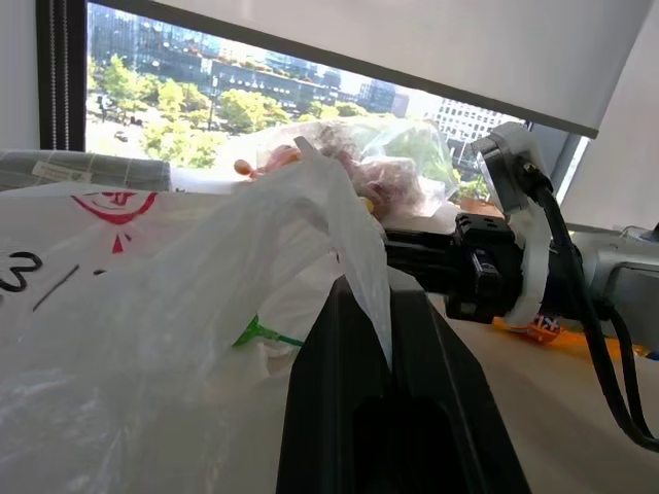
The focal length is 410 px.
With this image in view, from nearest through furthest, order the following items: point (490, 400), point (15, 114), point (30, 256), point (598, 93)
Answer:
1. point (490, 400)
2. point (30, 256)
3. point (15, 114)
4. point (598, 93)

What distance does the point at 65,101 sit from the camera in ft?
1.90

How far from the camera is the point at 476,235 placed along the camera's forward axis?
22.1 cm

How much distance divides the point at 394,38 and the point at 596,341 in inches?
26.63

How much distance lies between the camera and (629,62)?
0.89 meters

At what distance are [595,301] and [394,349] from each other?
189 mm

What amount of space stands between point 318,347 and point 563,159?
1.13 meters

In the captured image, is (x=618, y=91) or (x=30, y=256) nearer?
(x=30, y=256)

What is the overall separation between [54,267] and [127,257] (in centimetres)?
2.5

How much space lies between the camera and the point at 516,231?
0.22 meters

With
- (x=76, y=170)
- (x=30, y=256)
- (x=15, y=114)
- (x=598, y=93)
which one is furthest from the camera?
(x=598, y=93)

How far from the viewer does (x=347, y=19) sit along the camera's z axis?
67.6cm

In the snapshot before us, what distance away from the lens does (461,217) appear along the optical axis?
0.23 metres

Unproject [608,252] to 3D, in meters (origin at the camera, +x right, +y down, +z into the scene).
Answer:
(0.144, 0.002, 0.209)

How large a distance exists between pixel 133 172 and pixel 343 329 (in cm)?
41.8

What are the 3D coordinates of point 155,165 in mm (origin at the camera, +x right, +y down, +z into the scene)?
(-189, -91, 440)

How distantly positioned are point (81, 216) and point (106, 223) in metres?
0.01

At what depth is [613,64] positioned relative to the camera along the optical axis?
2.860 feet

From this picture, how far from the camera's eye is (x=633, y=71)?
0.89m

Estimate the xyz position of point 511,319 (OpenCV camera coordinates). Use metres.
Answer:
(0.099, 0.039, 0.220)

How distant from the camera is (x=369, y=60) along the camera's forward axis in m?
0.73

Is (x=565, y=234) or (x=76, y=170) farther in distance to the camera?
(x=76, y=170)
